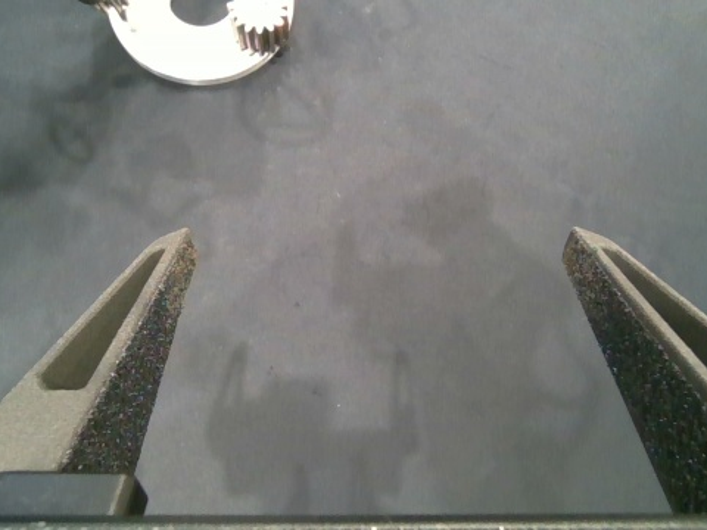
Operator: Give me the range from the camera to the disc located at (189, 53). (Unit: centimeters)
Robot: The depth is 34.6 centimeters.
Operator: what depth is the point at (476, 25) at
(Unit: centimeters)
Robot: Estimated at 38.0 centimeters.
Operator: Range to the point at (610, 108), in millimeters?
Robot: Maybe 374 millimeters.
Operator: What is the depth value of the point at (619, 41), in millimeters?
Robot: Close to 389 millimeters.
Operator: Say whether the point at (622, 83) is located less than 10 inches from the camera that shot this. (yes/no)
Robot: no
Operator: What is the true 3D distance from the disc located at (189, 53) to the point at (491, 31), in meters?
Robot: Estimated: 0.233 meters.
